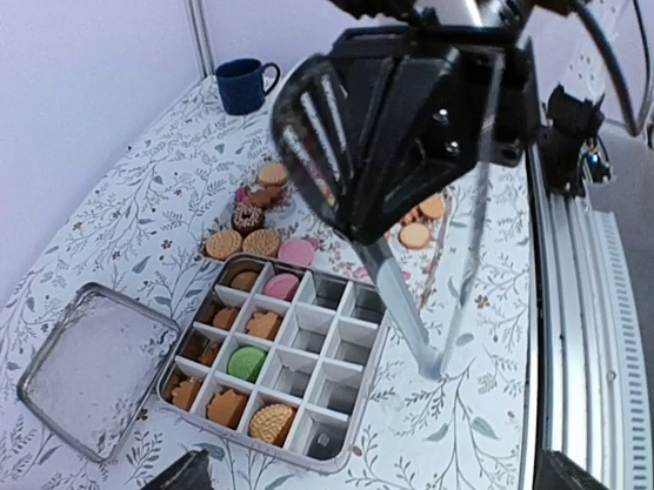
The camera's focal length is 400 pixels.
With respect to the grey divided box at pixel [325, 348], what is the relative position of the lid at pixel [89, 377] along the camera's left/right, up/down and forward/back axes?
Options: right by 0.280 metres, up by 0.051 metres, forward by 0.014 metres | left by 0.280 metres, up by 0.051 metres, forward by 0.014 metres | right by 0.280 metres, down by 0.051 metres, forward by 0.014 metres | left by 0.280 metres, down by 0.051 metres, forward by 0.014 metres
left by 0.280 metres, down by 0.051 metres, forward by 0.014 metres
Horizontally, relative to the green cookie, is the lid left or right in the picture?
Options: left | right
left
